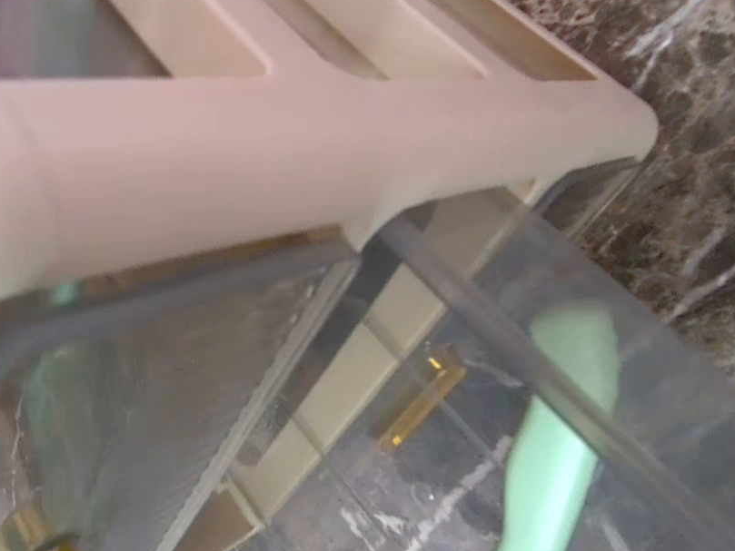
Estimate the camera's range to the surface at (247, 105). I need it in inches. ~3in
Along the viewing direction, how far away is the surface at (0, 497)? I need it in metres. ~0.08m
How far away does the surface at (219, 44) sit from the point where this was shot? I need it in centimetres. ~11cm
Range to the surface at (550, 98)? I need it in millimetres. ~169mm
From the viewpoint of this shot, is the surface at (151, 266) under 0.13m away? yes
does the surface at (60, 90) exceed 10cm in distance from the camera no
